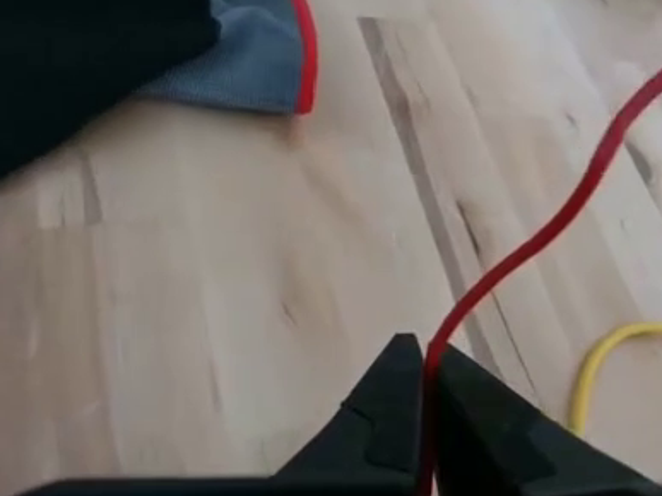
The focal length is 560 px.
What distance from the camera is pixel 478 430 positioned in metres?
0.068

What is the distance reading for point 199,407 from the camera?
0.533 ft

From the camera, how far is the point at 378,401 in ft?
0.248

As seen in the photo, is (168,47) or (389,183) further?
(389,183)

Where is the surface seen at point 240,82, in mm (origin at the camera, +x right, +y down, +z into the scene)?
(-32, -59, 205)

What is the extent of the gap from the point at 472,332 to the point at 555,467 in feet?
0.475

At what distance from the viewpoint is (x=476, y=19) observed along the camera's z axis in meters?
0.286

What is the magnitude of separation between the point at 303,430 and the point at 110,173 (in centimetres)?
10.5

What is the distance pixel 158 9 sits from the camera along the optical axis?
0.677ft

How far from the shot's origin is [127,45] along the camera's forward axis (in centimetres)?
19.5

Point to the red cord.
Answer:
(455, 313)

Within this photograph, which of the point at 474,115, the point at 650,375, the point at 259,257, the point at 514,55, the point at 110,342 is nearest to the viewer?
the point at 110,342

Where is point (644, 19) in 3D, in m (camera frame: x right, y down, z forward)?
(0.199, -0.145, 0.340)

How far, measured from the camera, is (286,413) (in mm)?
169

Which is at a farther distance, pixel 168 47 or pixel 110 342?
pixel 168 47

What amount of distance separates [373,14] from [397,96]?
49 mm

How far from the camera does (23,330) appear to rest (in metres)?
0.159
